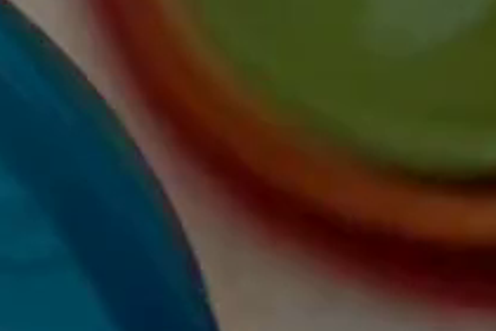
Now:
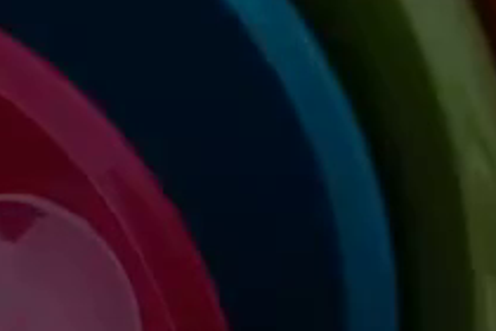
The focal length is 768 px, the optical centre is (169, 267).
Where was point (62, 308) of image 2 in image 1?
out of view
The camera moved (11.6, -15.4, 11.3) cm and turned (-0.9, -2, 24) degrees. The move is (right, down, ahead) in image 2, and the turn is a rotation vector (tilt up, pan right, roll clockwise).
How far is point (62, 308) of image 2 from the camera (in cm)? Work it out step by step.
In image 1: out of view, so can't triangulate
Estimated depth ≈ 13.4 cm
